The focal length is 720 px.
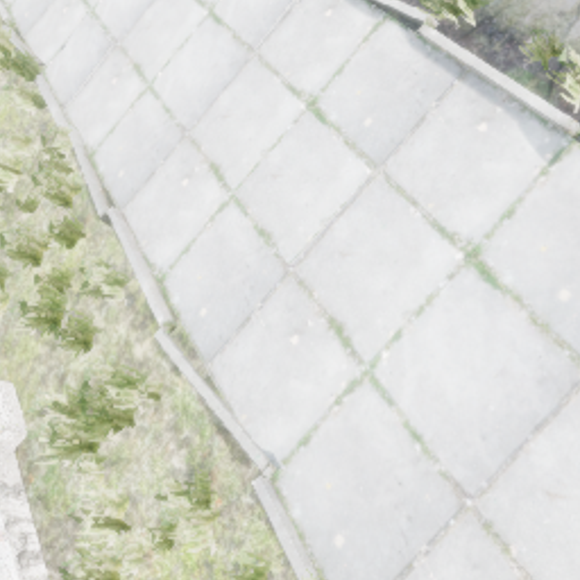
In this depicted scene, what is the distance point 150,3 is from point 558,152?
5.16 metres

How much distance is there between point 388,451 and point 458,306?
0.97 metres

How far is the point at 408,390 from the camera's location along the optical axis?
4.78 meters

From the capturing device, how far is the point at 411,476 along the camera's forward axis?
4.66 m

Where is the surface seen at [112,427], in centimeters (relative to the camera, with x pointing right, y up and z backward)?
(-138, -99, -607)

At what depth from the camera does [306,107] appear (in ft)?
19.3

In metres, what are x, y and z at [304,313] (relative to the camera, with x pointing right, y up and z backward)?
(0.11, -0.12, -5.40)

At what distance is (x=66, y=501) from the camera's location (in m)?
6.35

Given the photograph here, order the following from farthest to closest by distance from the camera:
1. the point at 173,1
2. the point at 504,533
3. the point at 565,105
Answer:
1. the point at 173,1
2. the point at 565,105
3. the point at 504,533

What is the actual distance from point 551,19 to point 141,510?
461cm

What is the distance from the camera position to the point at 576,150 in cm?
445

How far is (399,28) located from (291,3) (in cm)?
130

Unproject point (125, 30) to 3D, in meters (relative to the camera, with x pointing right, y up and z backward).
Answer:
(-1.89, 2.96, -7.85)

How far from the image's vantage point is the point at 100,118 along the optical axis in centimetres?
763

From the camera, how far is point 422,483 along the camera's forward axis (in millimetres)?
4607

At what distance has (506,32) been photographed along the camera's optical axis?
4931mm

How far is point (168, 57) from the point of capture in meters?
7.23

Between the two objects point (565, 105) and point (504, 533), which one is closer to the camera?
point (504, 533)

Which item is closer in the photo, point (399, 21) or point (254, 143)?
point (399, 21)

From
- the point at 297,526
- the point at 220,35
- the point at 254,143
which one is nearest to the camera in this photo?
the point at 297,526

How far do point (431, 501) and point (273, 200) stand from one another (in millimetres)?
2468

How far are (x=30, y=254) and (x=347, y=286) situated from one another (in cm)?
372

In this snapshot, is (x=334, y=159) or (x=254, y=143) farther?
(x=254, y=143)
